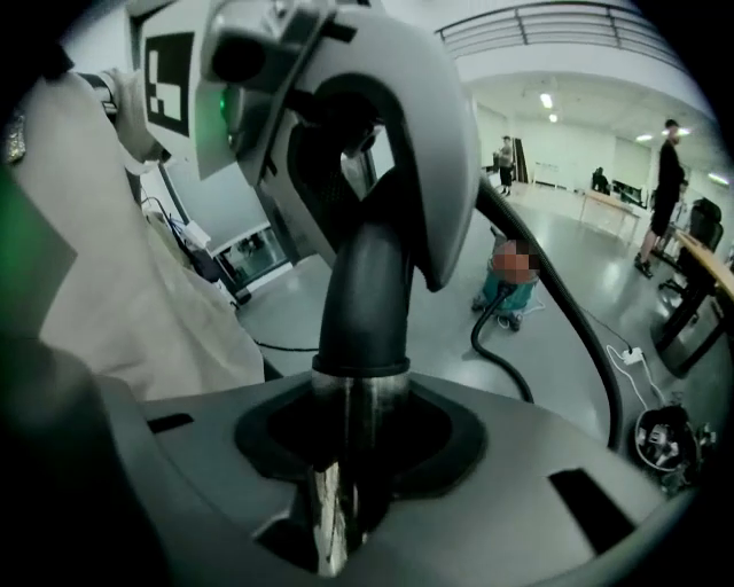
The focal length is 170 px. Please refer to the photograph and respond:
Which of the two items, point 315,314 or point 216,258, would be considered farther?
point 216,258

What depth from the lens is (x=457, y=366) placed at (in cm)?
86.4

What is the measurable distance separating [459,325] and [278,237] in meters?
2.259

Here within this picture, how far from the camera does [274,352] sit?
4.147ft

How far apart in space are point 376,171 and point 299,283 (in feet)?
7.386

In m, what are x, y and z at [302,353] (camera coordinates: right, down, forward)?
(-0.442, 0.496, 1.202)

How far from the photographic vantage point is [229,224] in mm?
1782

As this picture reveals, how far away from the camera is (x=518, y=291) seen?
0.819 metres

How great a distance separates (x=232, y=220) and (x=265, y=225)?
42.8 cm

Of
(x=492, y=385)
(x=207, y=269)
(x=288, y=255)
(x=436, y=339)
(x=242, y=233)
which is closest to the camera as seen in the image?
(x=492, y=385)

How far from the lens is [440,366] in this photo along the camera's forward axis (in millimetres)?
894

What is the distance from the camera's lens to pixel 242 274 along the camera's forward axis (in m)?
2.230

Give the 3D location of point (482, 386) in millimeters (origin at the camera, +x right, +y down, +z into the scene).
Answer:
(635, 529, 732)

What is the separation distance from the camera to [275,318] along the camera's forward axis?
1.601 meters

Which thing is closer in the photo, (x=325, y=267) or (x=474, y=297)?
(x=474, y=297)

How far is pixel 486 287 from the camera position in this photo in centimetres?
103.0

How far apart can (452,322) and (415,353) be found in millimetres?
348
